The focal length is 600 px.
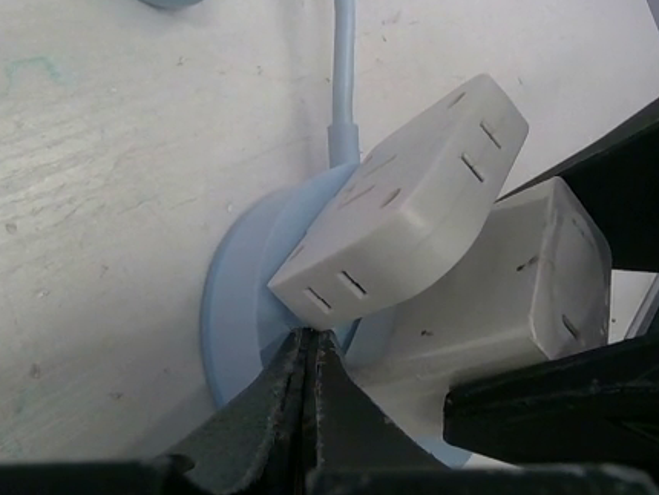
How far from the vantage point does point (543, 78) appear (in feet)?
1.153

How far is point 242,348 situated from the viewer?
0.495 ft

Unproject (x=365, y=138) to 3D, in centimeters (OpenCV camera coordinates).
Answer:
(1.4, -4.3, 23.4)

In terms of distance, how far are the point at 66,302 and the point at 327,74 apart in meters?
0.129

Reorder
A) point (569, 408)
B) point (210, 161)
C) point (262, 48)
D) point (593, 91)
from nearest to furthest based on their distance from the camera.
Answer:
point (569, 408) < point (210, 161) < point (262, 48) < point (593, 91)

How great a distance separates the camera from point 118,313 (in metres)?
0.154

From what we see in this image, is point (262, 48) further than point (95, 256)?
Yes

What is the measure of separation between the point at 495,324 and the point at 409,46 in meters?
0.181

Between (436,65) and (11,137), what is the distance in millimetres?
193

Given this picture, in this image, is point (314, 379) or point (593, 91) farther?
point (593, 91)

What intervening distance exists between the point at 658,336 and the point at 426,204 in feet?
0.153

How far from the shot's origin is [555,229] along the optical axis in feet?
0.440

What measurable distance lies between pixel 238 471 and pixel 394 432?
0.026 m

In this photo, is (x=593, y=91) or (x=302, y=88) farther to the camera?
(x=593, y=91)

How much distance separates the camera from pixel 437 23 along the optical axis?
287 millimetres

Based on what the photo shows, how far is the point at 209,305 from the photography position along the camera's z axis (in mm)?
168

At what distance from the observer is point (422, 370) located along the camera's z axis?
13.0cm

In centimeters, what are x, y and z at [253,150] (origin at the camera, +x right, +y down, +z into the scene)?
(-2.5, -3.1, 19.5)

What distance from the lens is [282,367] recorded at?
118 millimetres

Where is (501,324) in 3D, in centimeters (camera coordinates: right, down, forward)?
(3.4, 1.5, 11.8)

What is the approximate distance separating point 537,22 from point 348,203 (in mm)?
282

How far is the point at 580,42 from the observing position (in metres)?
0.404

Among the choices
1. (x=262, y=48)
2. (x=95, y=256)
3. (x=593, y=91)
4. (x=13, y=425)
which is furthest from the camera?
(x=593, y=91)
